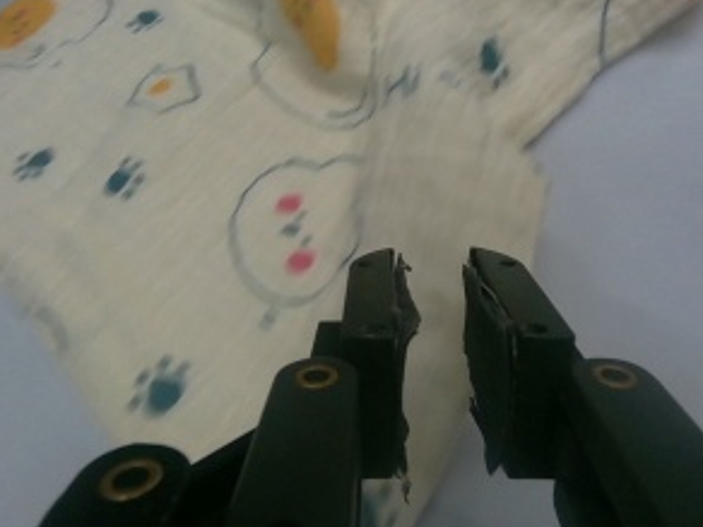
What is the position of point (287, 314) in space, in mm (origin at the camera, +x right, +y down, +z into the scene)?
(-18, 15, 152)

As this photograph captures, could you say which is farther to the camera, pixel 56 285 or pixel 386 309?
pixel 56 285

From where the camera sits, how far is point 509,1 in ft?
0.626

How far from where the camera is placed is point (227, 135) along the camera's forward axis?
0.637 ft

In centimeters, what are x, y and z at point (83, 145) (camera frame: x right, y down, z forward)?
(-10.2, -4.5, 20.6)

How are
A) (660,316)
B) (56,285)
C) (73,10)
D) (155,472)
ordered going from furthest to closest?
1. (73,10)
2. (56,285)
3. (660,316)
4. (155,472)

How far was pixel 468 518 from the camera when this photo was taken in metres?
0.117

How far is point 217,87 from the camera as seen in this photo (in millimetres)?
209

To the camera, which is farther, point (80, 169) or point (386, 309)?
point (80, 169)

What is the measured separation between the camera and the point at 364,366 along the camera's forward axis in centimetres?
7.5

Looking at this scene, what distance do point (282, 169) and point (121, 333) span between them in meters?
0.072

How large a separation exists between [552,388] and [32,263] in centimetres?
17.5

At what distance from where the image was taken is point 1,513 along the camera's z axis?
14.0 centimetres

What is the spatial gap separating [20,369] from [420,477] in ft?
0.403

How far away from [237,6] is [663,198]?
0.192m

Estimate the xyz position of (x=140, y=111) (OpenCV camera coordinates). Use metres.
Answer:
(-0.082, -0.059, 0.210)

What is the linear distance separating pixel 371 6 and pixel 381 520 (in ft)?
0.598

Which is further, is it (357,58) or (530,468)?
(357,58)

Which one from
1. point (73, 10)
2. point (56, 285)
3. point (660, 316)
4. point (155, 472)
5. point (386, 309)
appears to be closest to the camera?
point (155, 472)

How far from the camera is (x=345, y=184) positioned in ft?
0.566

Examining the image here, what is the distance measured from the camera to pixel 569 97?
16.9 centimetres

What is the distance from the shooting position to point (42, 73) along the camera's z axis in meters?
0.235

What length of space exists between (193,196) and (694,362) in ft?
0.516
